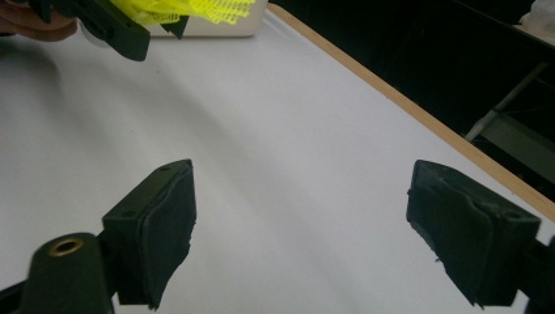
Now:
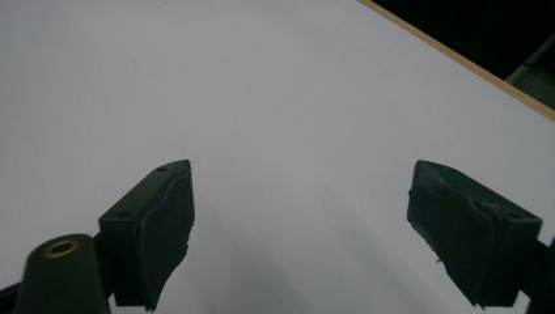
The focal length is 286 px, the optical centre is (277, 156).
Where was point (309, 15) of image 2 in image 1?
[292, 77]
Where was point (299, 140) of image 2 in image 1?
[275, 212]
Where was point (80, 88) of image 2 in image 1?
[77, 160]
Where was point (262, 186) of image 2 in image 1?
[240, 261]
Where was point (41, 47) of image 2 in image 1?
[43, 117]
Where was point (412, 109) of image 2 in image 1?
[380, 176]
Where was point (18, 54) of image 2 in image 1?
[22, 125]
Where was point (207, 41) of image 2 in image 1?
[197, 107]
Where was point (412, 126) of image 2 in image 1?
[379, 194]
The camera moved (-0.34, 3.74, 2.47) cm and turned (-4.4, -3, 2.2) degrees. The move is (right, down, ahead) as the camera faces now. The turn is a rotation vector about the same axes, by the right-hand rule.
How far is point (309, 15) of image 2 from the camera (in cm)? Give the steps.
Same point in image 1: (292, 77)
Lens distortion: small
Corrected for the turn = (292, 77) rotated by (4.4, 3, -2.2) degrees = (304, 52)
Shift in y = 52 − 15 = 37 px
Pixels from centre = 52 − 156 = -104 px
Depth = (focal length × move down − pixels from centre × move ahead) / shift = (286 × 3.74 − (-104) × 2.47) / 37 = (1069.64 − (-256.88)) / 37 = 1326.52 / 37 = 35.9 cm
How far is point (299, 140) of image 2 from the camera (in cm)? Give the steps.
Same point in image 1: (275, 212)
Lens distortion: small
Corrected for the turn = (275, 212) rotated by (4.4, 3, -2.2) degrees = (292, 189)
Shift in y = 189 − 140 = 49 px
Pixels from centre = 189 − 156 = 33 px
Depth = (focal length × move down − pixels from centre × move ahead) / shift = (286 × 3.74 − 33 × 2.47) / 49 = (1069.64 − 81.51) / 49 = 988.13 / 49 = 20.2 cm
